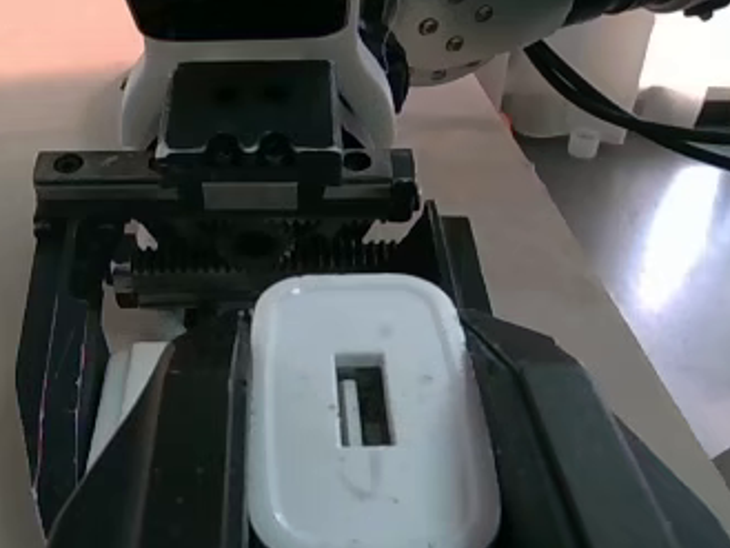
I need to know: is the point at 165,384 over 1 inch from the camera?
yes
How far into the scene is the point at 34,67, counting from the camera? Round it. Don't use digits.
thirteen inches
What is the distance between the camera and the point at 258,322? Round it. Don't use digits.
four inches
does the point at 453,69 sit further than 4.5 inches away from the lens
yes
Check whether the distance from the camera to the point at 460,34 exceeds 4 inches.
yes
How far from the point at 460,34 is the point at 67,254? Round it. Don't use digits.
six inches
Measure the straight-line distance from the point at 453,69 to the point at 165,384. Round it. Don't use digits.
eight inches
